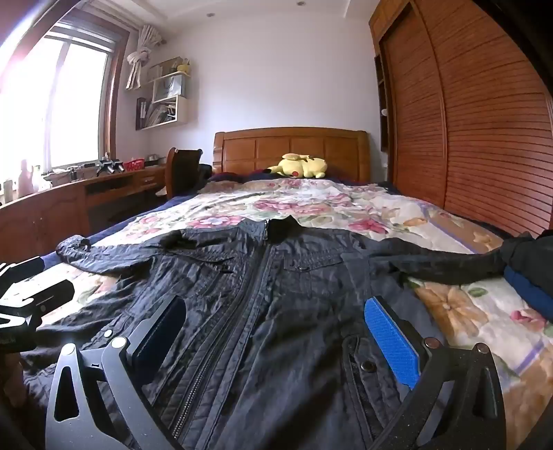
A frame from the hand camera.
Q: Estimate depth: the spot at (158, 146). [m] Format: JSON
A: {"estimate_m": 1.912}
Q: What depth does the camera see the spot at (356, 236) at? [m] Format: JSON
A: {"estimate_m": 0.475}
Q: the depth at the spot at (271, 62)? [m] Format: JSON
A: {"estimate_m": 1.549}
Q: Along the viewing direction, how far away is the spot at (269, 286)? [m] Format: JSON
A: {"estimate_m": 0.317}
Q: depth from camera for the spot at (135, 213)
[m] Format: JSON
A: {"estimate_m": 1.291}
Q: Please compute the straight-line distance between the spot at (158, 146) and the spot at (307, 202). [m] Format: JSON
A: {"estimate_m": 1.852}
